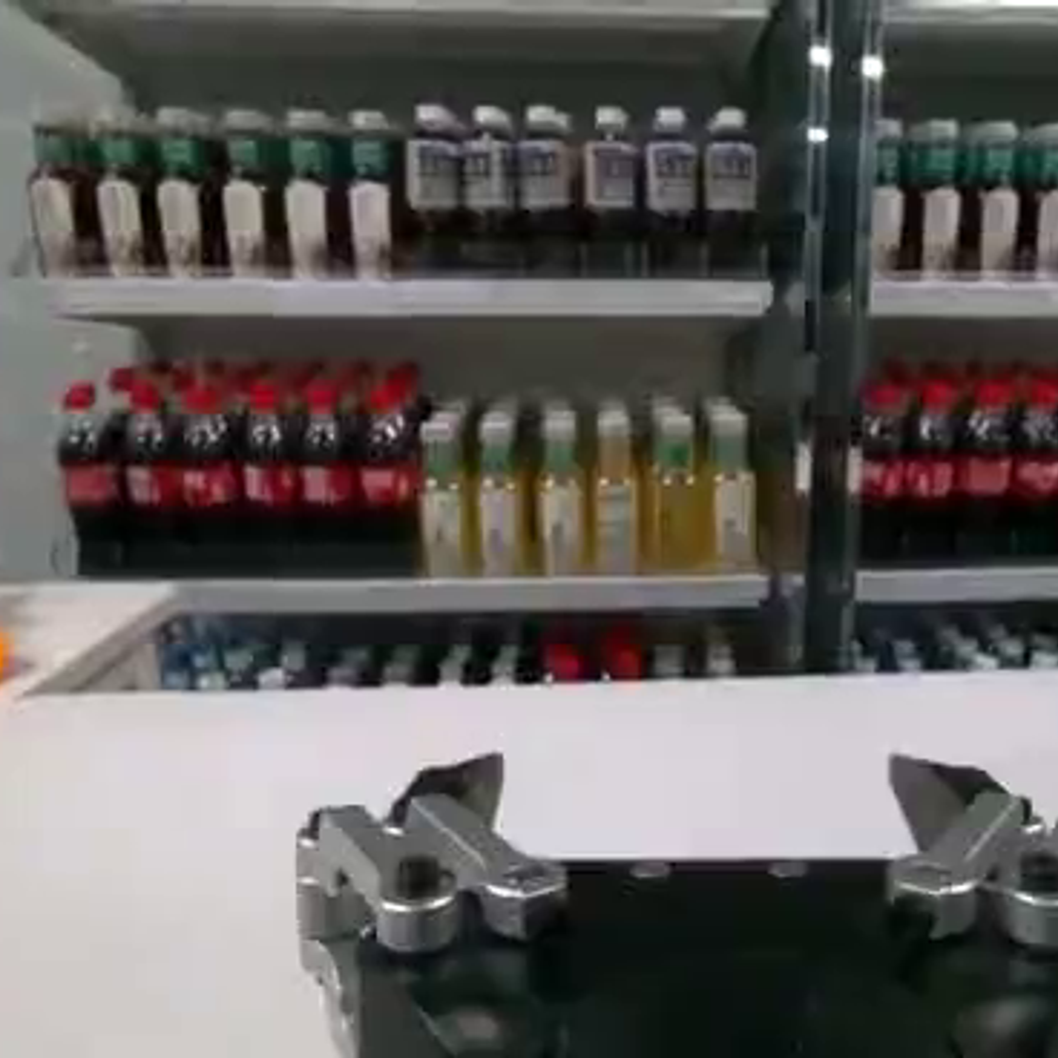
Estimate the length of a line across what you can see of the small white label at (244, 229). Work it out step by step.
Physical size ≈ 10.5 cm
Opposite edges: (242, 182), (246, 274)
Apparent size = sqrt((246 - 242)^2 + (274 - 182)^2) = 92 px
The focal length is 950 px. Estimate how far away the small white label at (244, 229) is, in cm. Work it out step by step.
Distance from the camera = focal length * physical size / apparent size = 950 * 10.5 / 92 = 108.4 cm
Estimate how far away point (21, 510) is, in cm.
132.5
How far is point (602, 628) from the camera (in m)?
1.35
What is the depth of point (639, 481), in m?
1.22
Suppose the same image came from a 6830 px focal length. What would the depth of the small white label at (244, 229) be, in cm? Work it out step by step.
Distance from the camera = focal length * physical size / apparent size = 6830 * 10.5 / 92 = 779.5 cm
